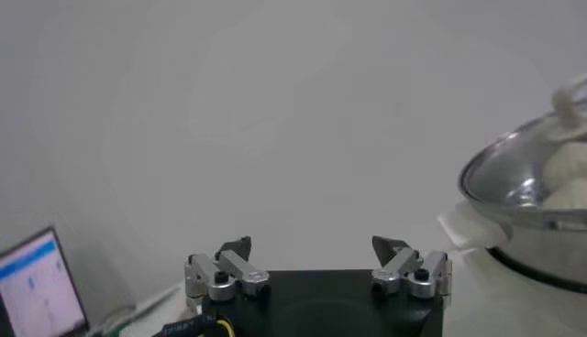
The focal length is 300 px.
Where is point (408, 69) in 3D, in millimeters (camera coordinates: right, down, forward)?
(221, -201, 581)

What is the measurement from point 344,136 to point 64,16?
2.216 feet

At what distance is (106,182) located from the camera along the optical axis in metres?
0.727

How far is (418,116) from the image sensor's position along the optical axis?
593mm

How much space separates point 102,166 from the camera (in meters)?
0.722

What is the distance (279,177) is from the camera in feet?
2.157

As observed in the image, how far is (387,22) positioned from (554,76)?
314 mm

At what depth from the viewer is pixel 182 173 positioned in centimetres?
69.1

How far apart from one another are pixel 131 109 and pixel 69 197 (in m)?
0.291

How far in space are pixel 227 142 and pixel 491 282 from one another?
1.726 feet

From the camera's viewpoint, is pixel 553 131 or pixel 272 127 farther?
pixel 272 127

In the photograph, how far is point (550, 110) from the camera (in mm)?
548

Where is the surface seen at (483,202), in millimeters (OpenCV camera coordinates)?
(183, 28, 288)

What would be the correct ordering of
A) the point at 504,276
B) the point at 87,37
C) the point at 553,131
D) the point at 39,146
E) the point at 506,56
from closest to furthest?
the point at 504,276
the point at 553,131
the point at 506,56
the point at 87,37
the point at 39,146

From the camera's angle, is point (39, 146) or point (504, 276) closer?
point (504, 276)

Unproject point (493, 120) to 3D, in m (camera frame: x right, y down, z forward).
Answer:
(0.380, -0.101, 0.569)

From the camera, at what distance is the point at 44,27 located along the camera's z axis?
68.2 cm

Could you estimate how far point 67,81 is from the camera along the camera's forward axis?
0.699 metres

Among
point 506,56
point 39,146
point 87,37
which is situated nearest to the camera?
point 506,56

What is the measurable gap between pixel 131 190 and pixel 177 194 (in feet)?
0.389

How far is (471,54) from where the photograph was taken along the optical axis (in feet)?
1.832

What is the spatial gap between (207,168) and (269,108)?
0.193 meters

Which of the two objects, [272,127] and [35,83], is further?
[35,83]
